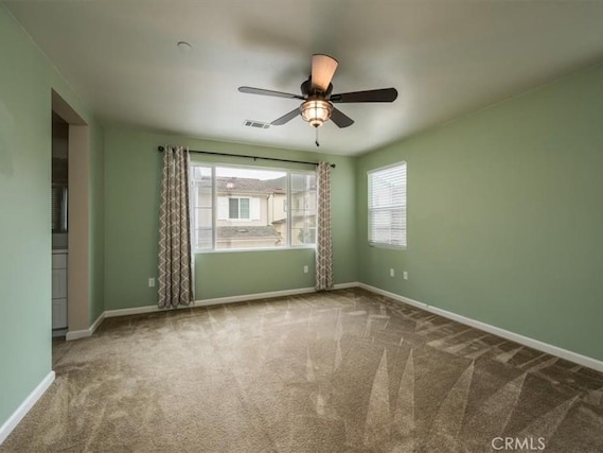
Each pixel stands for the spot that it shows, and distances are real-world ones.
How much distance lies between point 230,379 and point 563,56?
3685mm

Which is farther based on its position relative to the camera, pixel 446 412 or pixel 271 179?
pixel 271 179

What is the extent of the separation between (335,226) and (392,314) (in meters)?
1.97

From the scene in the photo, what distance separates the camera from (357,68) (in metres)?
2.37

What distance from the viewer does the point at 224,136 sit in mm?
4173

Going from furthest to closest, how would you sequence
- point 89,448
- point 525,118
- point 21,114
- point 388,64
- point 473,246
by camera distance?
point 473,246 > point 525,118 > point 388,64 > point 21,114 > point 89,448

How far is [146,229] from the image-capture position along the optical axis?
13.1 feet

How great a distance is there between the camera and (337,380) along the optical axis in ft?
7.37

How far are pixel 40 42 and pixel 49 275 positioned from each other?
5.68 feet

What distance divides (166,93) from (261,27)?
1.43 metres

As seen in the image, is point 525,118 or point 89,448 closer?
point 89,448

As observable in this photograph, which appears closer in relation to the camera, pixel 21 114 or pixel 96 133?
pixel 21 114

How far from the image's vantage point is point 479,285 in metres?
3.32

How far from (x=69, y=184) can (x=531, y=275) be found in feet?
16.2

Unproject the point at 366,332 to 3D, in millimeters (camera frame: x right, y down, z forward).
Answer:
(739, 1213, 3227)

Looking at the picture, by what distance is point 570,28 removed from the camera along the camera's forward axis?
6.27 ft

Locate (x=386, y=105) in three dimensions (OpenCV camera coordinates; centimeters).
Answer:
(93, -133, 311)

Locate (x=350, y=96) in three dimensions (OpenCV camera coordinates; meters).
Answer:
(0.38, -1.02, 2.21)

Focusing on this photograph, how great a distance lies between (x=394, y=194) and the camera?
15.3 feet

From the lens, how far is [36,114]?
6.67ft

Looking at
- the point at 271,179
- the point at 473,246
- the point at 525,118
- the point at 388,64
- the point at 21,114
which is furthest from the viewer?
the point at 271,179

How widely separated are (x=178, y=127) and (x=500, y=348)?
4.54 meters

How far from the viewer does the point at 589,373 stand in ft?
7.61
